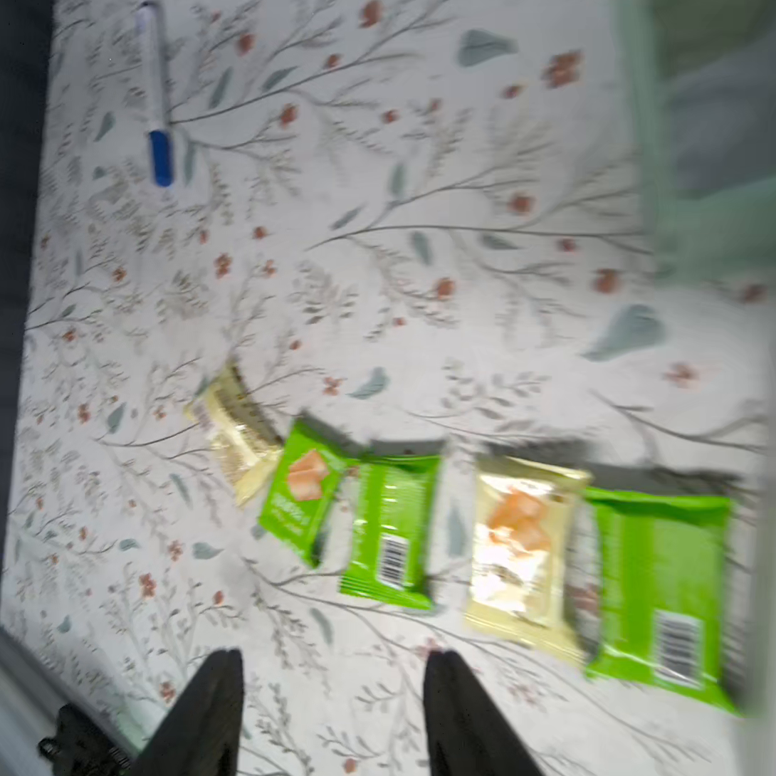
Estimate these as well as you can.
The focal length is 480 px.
- fingertip approach distance the pale yellow packet at column 526, row 492 (millimeters): 118
